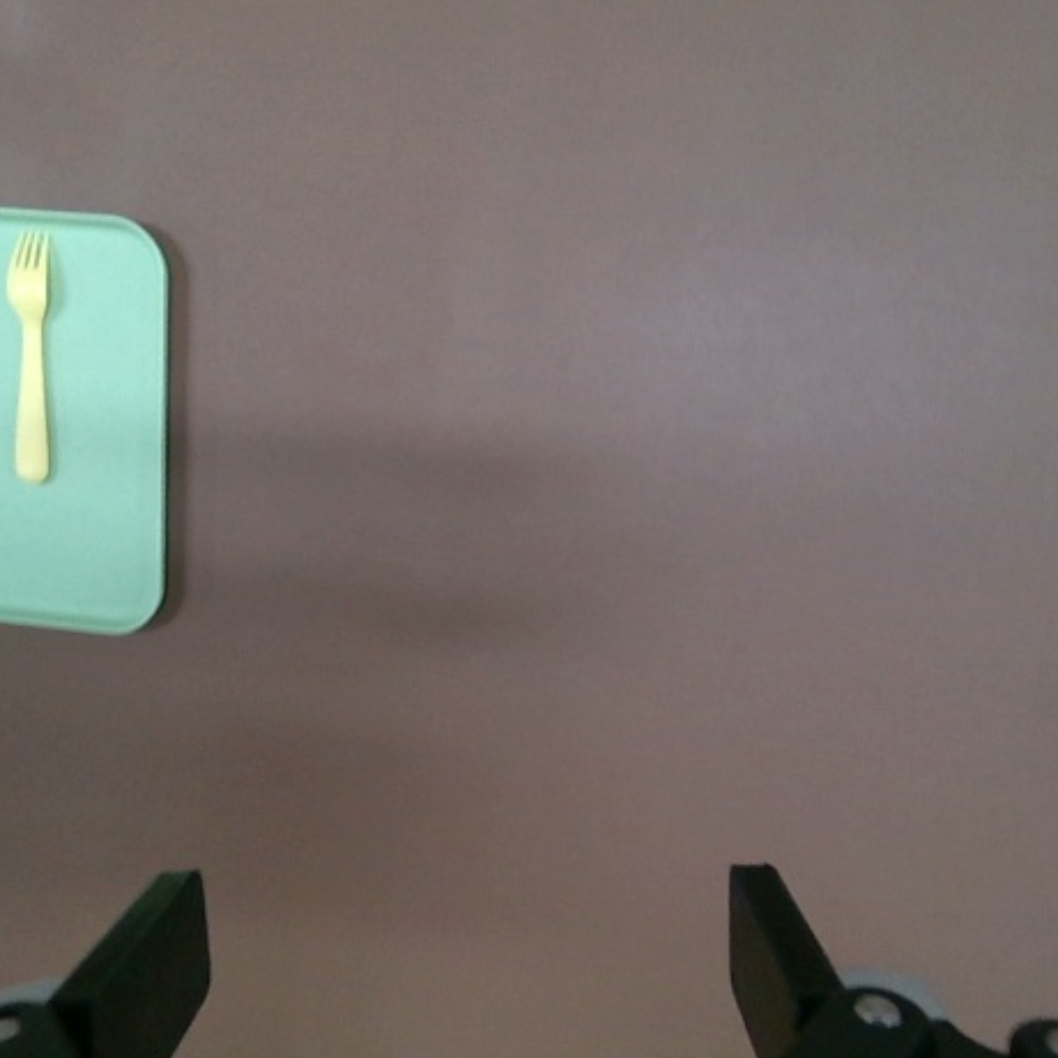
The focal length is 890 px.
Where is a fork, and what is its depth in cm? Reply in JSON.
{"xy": [33, 247], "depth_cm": 55.4}
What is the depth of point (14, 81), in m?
0.542
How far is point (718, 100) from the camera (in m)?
0.507
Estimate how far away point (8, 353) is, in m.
0.571
